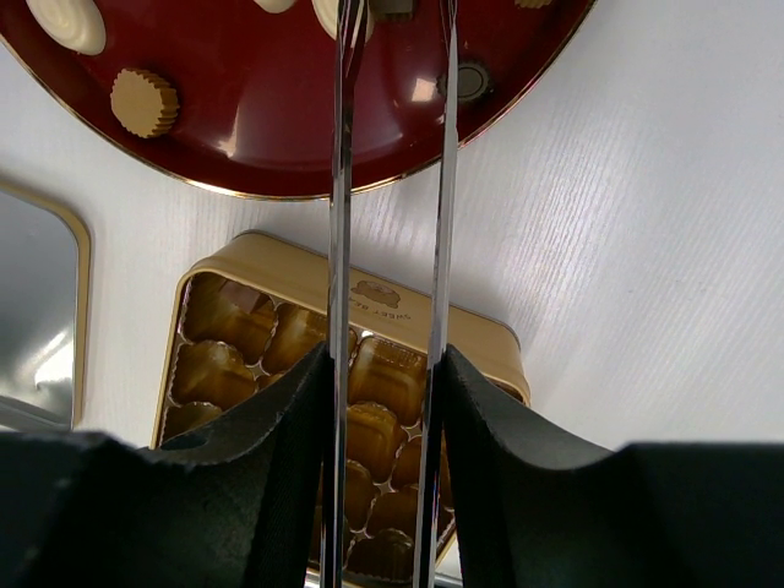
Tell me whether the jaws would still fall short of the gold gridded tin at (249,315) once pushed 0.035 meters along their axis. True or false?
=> true
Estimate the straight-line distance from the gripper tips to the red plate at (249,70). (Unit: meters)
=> Measured from the fingertips, the red plate is 0.166 meters away.
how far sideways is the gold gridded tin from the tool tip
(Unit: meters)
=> I need to move sideways to line up with the gold gridded tin, and the move is 0.074 meters to the left.
